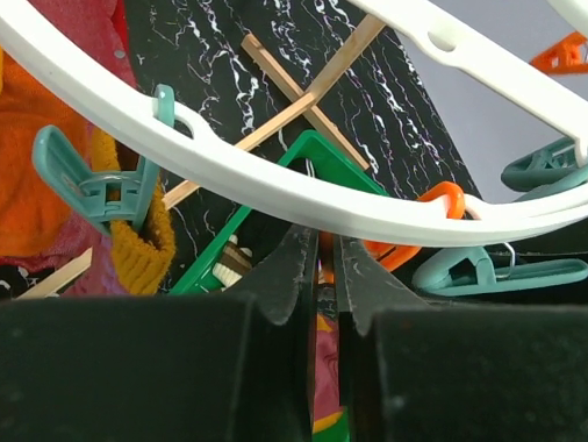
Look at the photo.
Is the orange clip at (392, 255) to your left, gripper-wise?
No

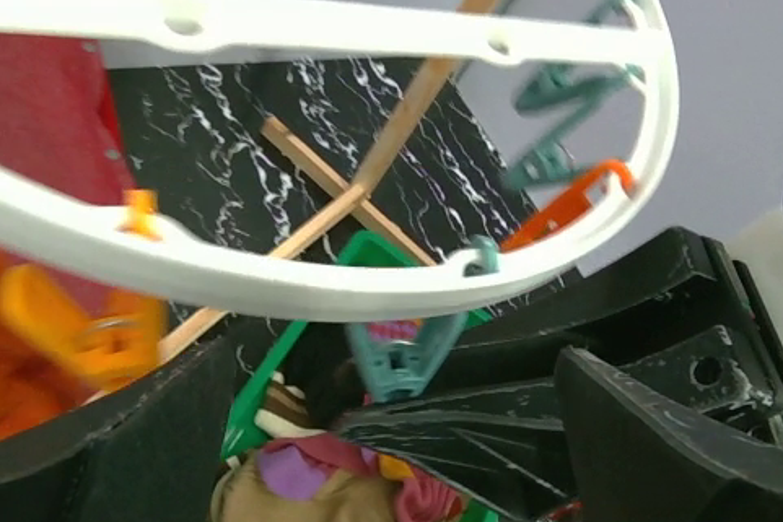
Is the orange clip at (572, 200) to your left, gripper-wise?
No

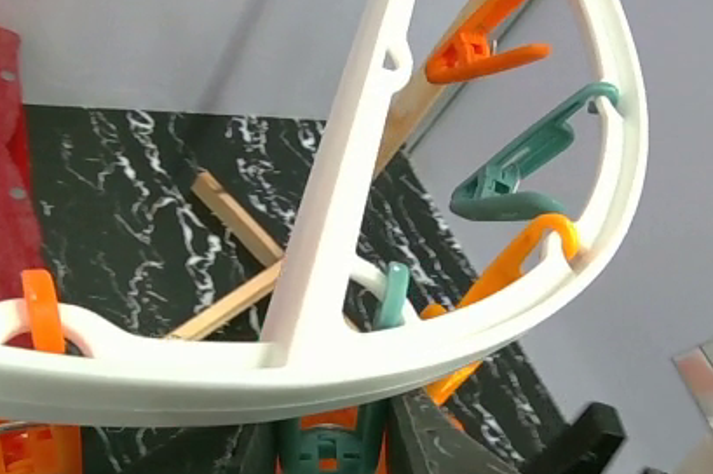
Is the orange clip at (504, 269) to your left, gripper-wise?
No

